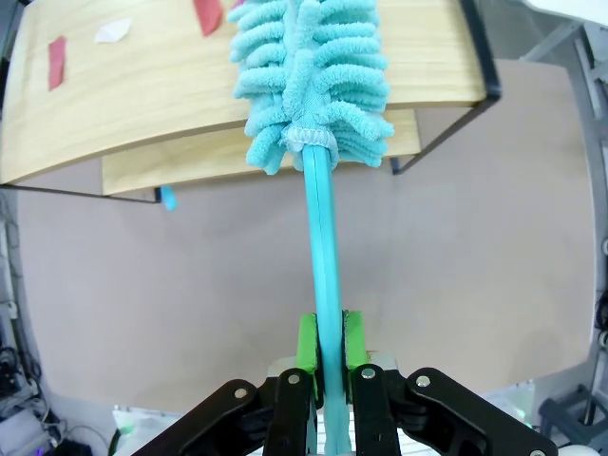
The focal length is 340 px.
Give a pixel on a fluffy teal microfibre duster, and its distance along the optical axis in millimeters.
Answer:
(309, 85), 125 millimeters

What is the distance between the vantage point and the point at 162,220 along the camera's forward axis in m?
0.552

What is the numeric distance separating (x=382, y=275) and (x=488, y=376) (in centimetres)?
28.7

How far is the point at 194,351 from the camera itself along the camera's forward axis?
1.843 ft

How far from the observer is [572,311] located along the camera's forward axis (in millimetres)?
524

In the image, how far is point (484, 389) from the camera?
541 mm

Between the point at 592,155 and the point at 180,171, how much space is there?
200.4cm

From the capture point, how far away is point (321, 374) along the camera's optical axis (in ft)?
0.413

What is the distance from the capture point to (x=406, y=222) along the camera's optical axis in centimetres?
53.3

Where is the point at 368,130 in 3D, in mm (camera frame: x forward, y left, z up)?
(125, -21, 43)

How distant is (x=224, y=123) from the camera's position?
198mm

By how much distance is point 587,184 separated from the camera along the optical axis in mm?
510

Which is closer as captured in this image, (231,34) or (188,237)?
(231,34)

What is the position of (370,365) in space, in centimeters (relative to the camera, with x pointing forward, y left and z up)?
(10.9, -2.0, -4.1)

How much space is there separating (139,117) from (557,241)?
65.4 cm

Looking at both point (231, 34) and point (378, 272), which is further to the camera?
point (378, 272)

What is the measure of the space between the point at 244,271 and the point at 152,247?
173 mm

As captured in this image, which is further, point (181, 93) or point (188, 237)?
point (188, 237)
